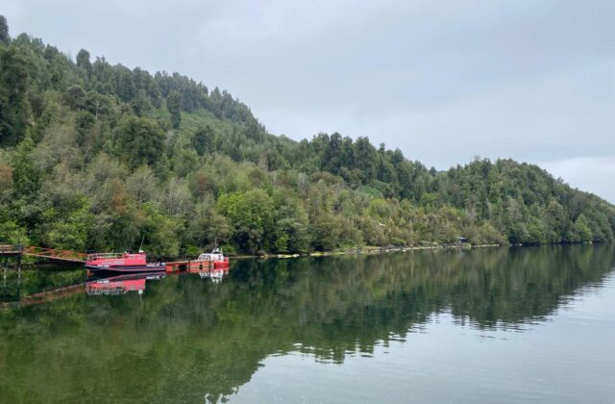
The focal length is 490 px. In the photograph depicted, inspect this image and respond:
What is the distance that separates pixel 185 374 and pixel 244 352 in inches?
208

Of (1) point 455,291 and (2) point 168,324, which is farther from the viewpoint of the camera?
(1) point 455,291

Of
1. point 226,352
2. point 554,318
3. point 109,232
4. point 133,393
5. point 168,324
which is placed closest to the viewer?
point 133,393

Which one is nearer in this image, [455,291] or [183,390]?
[183,390]

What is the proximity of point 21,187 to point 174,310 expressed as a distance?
137 ft

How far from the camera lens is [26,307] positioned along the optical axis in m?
40.4

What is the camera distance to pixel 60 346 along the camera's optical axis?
2862cm

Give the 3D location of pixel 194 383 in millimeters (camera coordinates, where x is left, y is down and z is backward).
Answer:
(5289, 8485, -22953)

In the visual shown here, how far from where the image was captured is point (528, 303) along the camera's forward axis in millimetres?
49594

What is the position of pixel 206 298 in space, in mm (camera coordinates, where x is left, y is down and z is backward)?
(9989, 9516, -48281)

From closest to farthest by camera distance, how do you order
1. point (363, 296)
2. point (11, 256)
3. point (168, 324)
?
point (168, 324)
point (363, 296)
point (11, 256)

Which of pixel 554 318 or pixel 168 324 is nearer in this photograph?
pixel 168 324

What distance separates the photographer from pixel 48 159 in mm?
79812

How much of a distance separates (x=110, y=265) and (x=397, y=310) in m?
39.7

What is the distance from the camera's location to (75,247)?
69.1 meters

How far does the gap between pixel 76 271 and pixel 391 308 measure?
148ft

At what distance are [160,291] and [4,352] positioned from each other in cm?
2517

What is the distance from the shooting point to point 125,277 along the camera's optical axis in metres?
64.9

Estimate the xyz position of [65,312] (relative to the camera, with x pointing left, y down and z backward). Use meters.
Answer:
(19.30, 8.79, -39.12)

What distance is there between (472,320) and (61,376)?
3078 cm

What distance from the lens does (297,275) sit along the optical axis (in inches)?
2800

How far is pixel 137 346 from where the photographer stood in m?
29.1

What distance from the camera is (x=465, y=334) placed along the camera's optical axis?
35469mm
